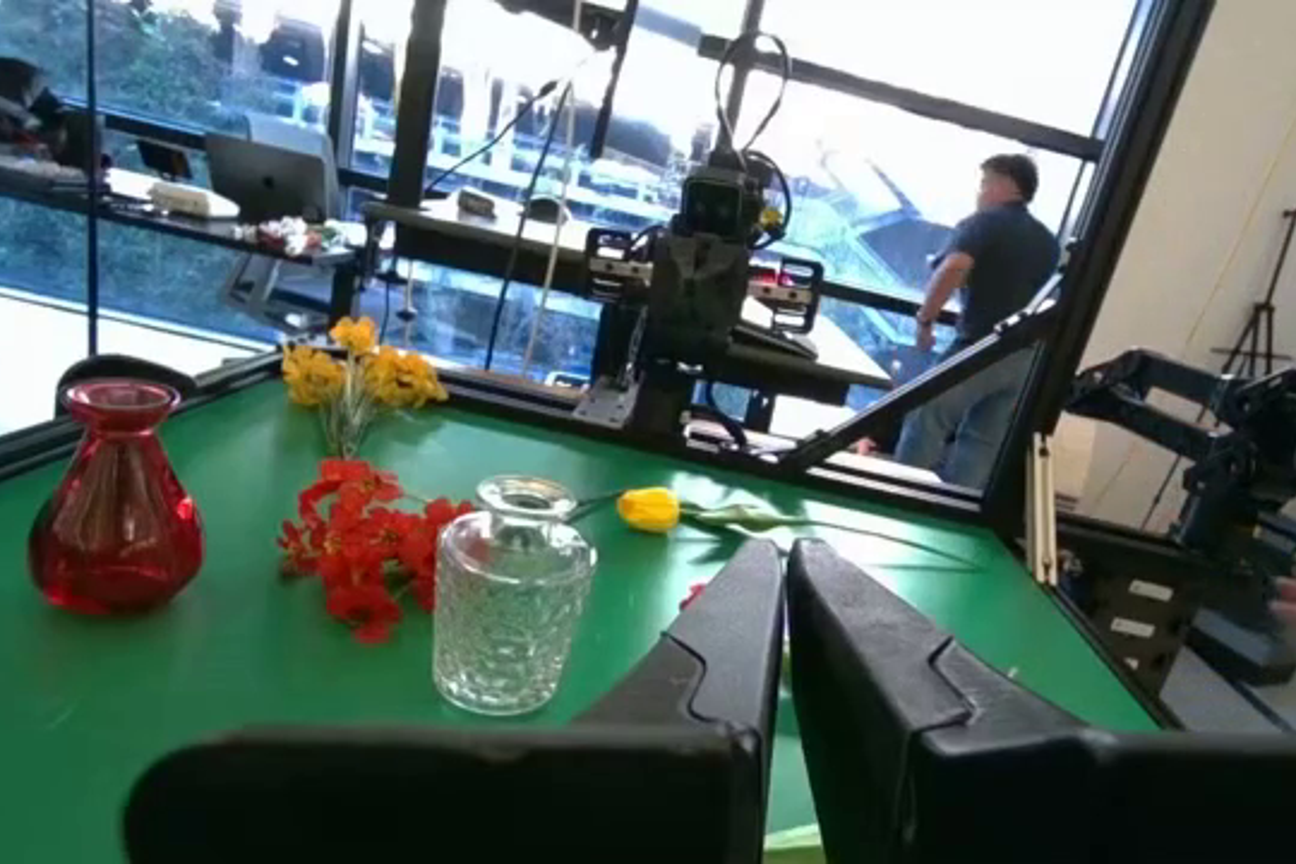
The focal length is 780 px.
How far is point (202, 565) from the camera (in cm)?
42.2
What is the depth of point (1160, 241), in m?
3.065
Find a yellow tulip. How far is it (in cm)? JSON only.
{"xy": [649, 505], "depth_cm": 58.8}
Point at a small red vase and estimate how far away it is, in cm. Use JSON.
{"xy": [116, 538], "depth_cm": 35.6}
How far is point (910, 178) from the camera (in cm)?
324.6
